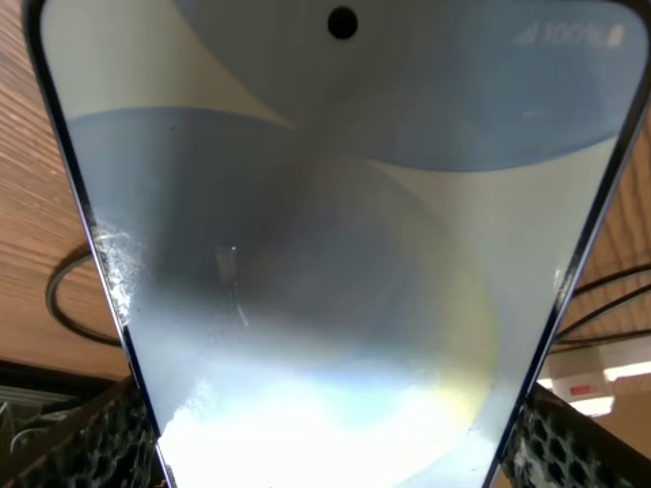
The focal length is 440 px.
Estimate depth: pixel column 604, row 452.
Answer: 6.2 cm.
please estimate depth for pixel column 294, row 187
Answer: 6.5 cm.
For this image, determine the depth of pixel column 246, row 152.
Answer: 6.3 cm.
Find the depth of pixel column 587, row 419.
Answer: 7.2 cm.
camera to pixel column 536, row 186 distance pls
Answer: 6.2 cm.
